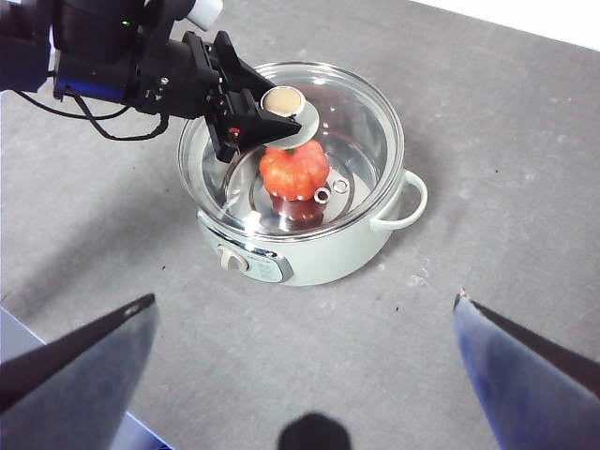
1. In the actual world, the pot at (328, 254) is how far from the orange pumpkin at (293, 171) (mm)?
~110 millimetres
2. In the actual world, the lid at (360, 122) is how far from point (191, 44) (mm)?
~223 millimetres
3. In the actual world, point (60, 149) is how far from point (202, 86) (mm)?
~418 millimetres
